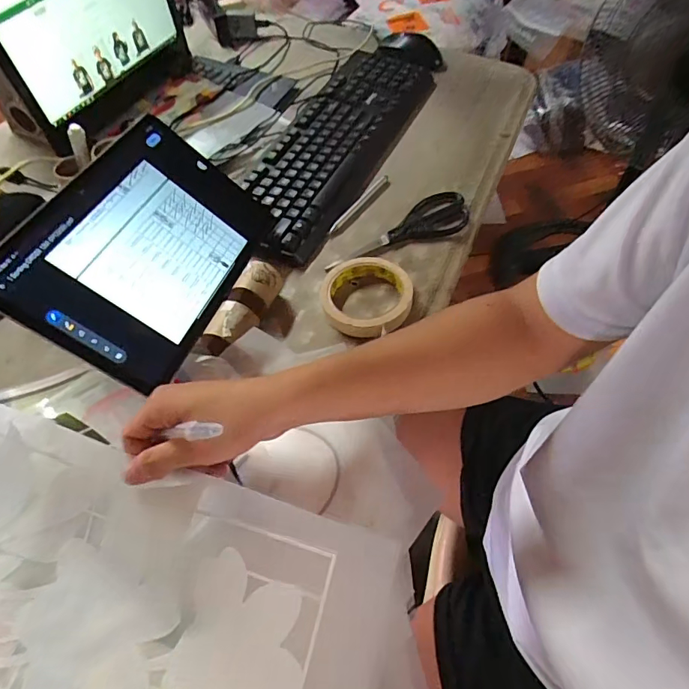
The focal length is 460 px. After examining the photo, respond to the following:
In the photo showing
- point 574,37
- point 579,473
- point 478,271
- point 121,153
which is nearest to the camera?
point 579,473

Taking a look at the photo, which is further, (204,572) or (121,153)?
(121,153)

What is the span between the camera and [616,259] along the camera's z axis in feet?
0.953

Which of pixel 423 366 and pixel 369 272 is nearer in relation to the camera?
pixel 423 366

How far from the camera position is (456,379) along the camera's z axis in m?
0.364

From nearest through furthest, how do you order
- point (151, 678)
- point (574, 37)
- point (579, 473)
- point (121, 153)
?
1. point (151, 678)
2. point (579, 473)
3. point (121, 153)
4. point (574, 37)

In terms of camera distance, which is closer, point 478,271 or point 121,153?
point 121,153

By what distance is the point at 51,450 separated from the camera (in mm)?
366

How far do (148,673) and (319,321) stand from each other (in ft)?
1.048

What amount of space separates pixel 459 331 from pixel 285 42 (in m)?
0.742

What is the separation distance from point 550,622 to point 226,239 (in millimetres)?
457

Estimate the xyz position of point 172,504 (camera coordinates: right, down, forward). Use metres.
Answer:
(-0.123, 0.114, 0.330)

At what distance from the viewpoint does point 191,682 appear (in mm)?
306

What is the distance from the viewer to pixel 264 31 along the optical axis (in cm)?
83.7

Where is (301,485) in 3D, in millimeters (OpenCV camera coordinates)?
(-36, 117, 380)

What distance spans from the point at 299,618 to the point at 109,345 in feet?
0.855

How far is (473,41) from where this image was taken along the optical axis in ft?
3.344

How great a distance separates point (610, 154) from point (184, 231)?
77.07 inches

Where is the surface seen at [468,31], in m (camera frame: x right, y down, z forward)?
(0.279, -0.699, 1.017)

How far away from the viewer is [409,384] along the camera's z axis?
35.7cm

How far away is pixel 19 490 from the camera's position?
36.6 centimetres

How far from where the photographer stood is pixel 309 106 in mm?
680

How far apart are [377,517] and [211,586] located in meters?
0.136
